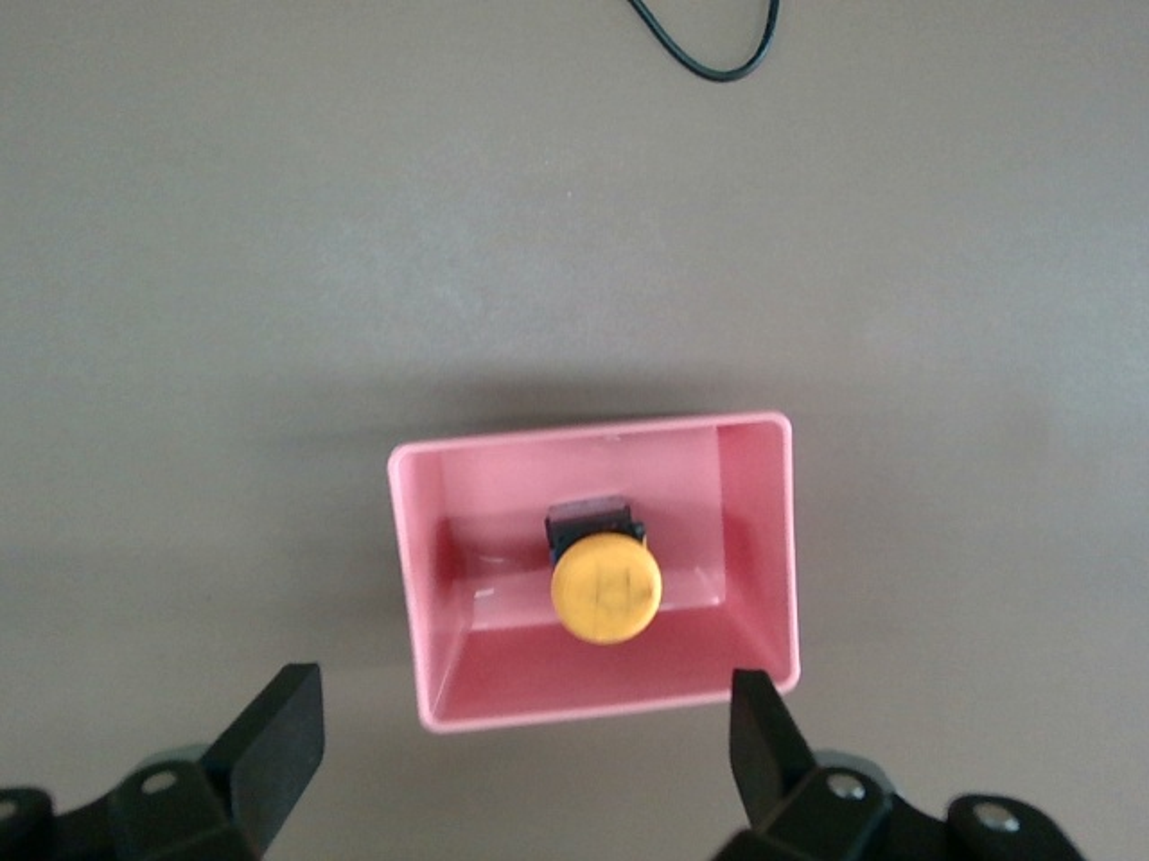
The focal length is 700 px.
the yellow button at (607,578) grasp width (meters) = 0.038
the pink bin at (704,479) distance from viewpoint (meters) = 0.321
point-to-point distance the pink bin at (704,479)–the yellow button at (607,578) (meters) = 0.098
